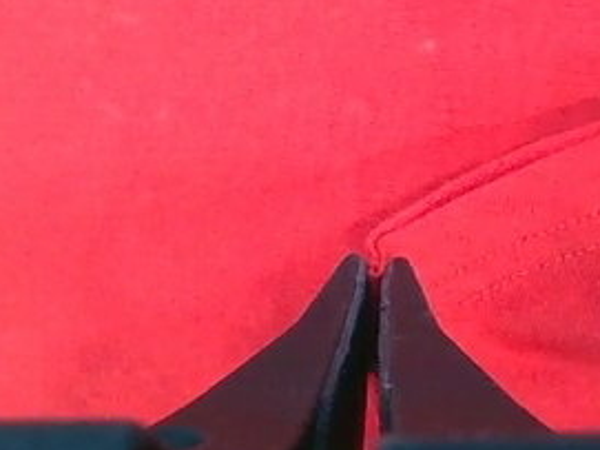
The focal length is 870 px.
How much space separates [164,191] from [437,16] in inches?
2.70

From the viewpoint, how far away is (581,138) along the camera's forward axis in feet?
0.584

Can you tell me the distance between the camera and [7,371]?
192 mm

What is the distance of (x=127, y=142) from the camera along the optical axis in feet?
0.618

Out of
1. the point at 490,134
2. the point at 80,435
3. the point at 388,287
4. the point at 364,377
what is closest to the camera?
the point at 80,435

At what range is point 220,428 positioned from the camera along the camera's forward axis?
8.1 cm

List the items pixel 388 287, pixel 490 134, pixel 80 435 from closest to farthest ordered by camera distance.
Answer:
1. pixel 80 435
2. pixel 388 287
3. pixel 490 134

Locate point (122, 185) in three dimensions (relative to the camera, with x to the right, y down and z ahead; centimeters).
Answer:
(-3.7, -0.9, 18.9)

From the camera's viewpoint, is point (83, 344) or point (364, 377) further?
point (83, 344)

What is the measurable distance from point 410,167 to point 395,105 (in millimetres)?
14

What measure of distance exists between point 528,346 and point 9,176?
114 millimetres

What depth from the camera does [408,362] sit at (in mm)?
97

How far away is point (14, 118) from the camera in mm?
190

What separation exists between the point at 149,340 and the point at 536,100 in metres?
0.096

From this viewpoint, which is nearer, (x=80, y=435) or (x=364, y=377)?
(x=80, y=435)

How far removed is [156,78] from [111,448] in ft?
0.519

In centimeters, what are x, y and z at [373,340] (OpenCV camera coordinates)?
(1.0, 1.5, 11.4)

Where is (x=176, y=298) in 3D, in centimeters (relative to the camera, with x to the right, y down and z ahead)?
(-2.5, 1.5, 18.8)

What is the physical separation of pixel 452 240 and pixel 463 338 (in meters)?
0.020

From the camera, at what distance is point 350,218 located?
18.4 cm

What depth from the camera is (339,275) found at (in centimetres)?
13.7

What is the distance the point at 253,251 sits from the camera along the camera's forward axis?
18.6cm
